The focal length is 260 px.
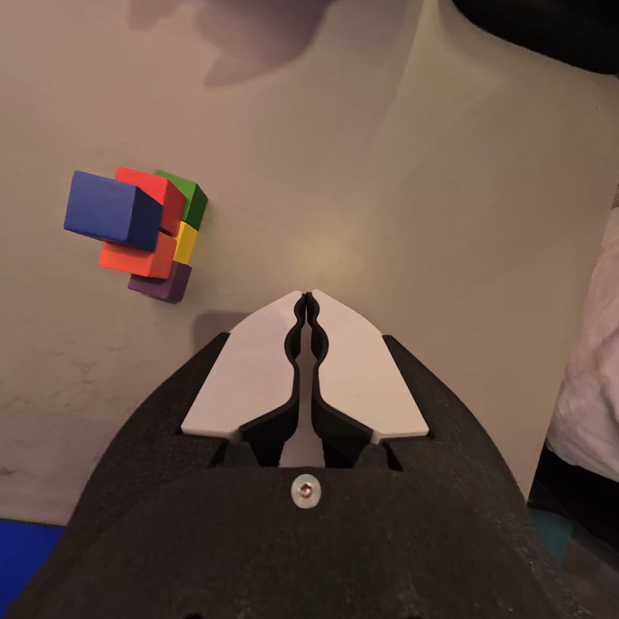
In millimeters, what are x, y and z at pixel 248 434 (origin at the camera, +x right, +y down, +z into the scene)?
(-15, 31, 64)

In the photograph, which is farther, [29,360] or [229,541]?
[29,360]

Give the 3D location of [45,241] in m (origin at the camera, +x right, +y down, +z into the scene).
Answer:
(-0.178, -0.046, 0.176)

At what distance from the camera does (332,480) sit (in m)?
0.051

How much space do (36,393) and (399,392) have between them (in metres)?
0.243

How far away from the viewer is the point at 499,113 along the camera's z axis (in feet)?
0.663

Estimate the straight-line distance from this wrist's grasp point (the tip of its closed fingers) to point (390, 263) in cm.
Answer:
9.0

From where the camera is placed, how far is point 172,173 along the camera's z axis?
0.181m

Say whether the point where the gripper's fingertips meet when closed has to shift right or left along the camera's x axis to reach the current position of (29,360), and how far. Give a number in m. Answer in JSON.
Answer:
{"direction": "left", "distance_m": 0.192}

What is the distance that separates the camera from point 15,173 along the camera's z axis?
0.562 feet

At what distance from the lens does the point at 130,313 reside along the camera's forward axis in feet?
0.603

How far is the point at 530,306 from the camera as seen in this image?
0.214 meters

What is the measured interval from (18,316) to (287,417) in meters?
0.221

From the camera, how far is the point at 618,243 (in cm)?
27.1

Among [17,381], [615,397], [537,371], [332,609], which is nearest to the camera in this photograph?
[332,609]

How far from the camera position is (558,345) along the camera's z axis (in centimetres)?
21.9

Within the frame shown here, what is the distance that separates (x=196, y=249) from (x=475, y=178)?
0.722ft

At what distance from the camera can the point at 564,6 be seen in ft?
0.597

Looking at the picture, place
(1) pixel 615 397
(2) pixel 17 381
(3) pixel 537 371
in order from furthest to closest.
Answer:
(1) pixel 615 397 > (3) pixel 537 371 > (2) pixel 17 381

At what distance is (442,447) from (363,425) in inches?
0.73

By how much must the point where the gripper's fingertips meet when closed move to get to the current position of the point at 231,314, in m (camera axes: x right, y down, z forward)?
(-0.056, 0.011, 0.047)

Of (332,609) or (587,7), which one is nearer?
(332,609)

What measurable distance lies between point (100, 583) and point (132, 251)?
133 mm

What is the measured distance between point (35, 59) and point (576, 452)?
1.973 ft

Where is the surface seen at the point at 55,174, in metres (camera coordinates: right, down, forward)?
(-0.170, -0.090, 0.174)

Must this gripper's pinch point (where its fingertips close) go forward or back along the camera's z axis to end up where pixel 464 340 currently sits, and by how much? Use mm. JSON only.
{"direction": "forward", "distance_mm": 66}

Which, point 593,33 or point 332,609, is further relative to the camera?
point 593,33
